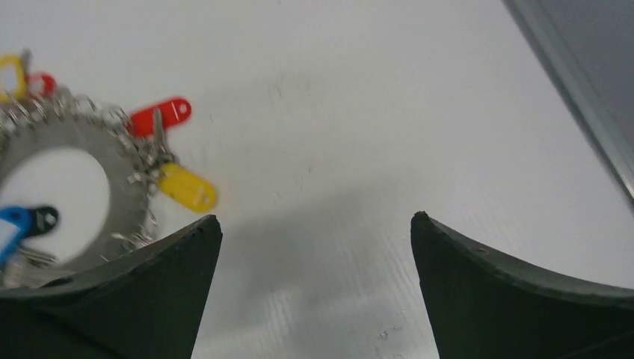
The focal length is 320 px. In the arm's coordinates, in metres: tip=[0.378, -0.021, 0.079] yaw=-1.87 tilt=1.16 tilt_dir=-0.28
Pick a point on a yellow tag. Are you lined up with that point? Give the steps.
Yellow tag: pixel (183, 186)
Spot straight below the gripper: (320, 236)
Offset right in the picture: about -0.088 m
Offset up in the picture: about 0.031 m
Picture right, in the arm's axes = (cos(yaw), sin(yaw)) = (cos(-1.87), sin(-1.87)) = (-0.295, -0.956)
Picture up, in the arm's axes = (-sin(yaw), cos(yaw)) = (0.956, -0.295)
Move = offset right * picture right + offset up * picture up = -0.088 * (-0.295, -0.956) + 0.031 * (0.956, -0.295) = (0.056, 0.075) m
Goal = tip + move = (0.378, -0.021) + (0.056, 0.075) = (0.434, 0.054) m
Length of the move = sqrt(0.056^2 + 0.075^2) = 0.094 m
Lined up (within 0.02 m)? 0.094 >= 0.02, so no
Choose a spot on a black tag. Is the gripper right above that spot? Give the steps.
Black tag: pixel (45, 215)
Spot straight below the gripper: (320, 236)
Offset right in the picture: about -0.189 m
Offset up in the picture: about 0.015 m
Picture right, in the arm's axes = (cos(yaw), sin(yaw)) = (cos(-1.87), sin(-1.87)) = (-0.295, -0.956)
Picture up, in the arm's axes = (-sin(yaw), cos(yaw)) = (0.956, -0.295)
Move = offset right * picture right + offset up * picture up = -0.189 * (-0.295, -0.956) + 0.015 * (0.956, -0.295) = (0.070, 0.176) m
Goal = tip + move = (0.378, -0.021) + (0.070, 0.176) = (0.448, 0.155) m
Length of the move = sqrt(0.070^2 + 0.176^2) = 0.189 m
Lined up (within 0.02 m)? 0.189 >= 0.02, so no
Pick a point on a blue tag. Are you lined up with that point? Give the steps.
Blue tag: pixel (14, 215)
Spot straight below the gripper: (320, 236)
Offset right in the picture: about -0.209 m
Offset up in the picture: about 0.015 m
Picture right, in the arm's axes = (cos(yaw), sin(yaw)) = (cos(-1.87), sin(-1.87)) = (-0.295, -0.956)
Picture up, in the arm's axes = (-sin(yaw), cos(yaw)) = (0.956, -0.295)
Move = offset right * picture right + offset up * picture up = -0.209 * (-0.295, -0.956) + 0.015 * (0.956, -0.295) = (0.076, 0.195) m
Goal = tip + move = (0.378, -0.021) + (0.076, 0.195) = (0.454, 0.174) m
Length of the move = sqrt(0.076^2 + 0.195^2) = 0.209 m
Lined up (within 0.02 m)? 0.209 >= 0.02, so no
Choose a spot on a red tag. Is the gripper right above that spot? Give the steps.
Red tag: pixel (40, 81)
Spot straight below the gripper: (320, 236)
Offset right in the picture: about -0.216 m
Offset up in the picture: about 0.119 m
Picture right, in the arm's axes = (cos(yaw), sin(yaw)) = (cos(-1.87), sin(-1.87)) = (-0.295, -0.956)
Picture up, in the arm's axes = (-sin(yaw), cos(yaw)) = (0.956, -0.295)
Move = offset right * picture right + offset up * picture up = -0.216 * (-0.295, -0.956) + 0.119 * (0.956, -0.295) = (0.177, 0.171) m
Goal = tip + move = (0.378, -0.021) + (0.177, 0.171) = (0.555, 0.150) m
Length of the move = sqrt(0.177^2 + 0.171^2) = 0.246 m
Lined up (within 0.02 m)? 0.246 >= 0.02, so no
